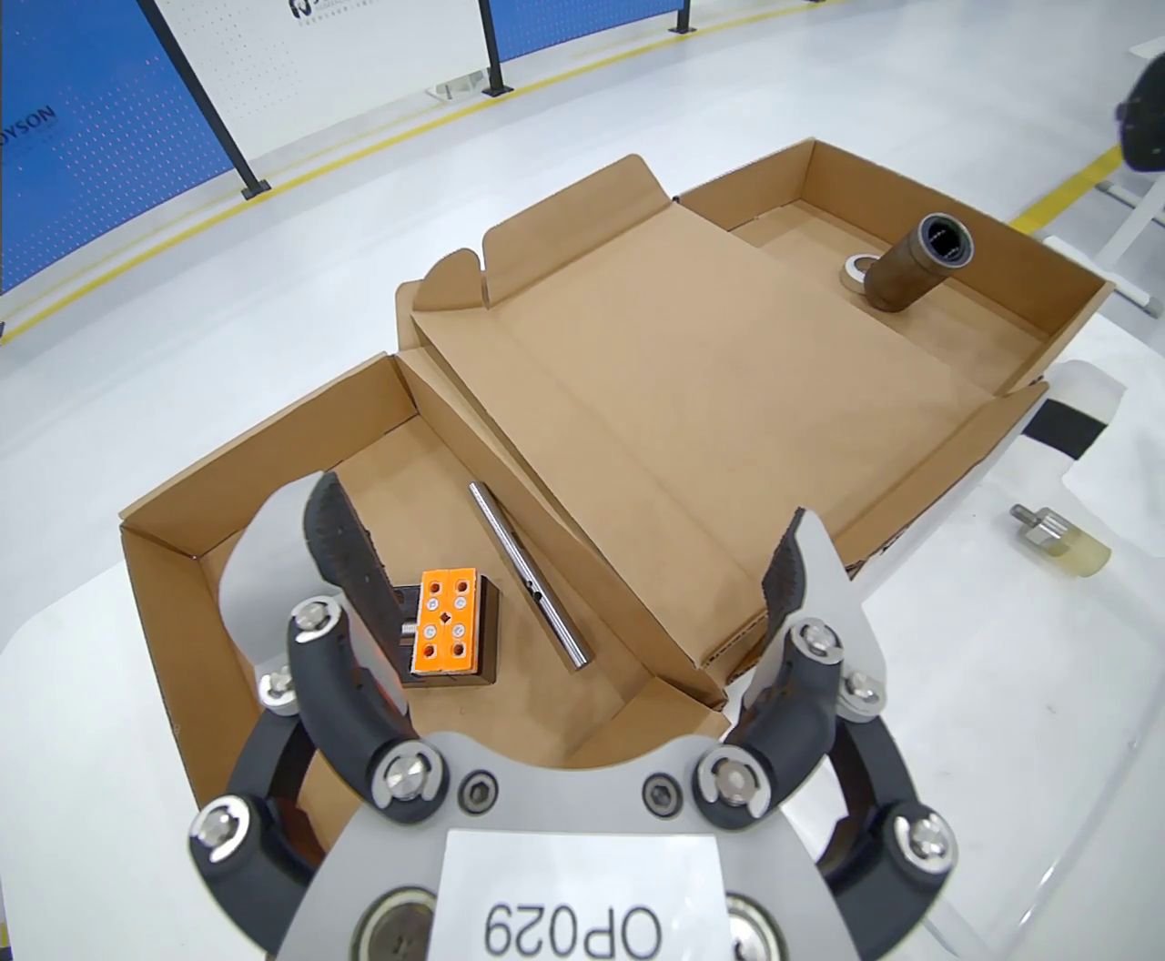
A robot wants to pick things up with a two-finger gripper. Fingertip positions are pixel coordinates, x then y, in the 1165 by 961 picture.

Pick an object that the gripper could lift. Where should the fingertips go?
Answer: [[890, 238], [967, 286]]

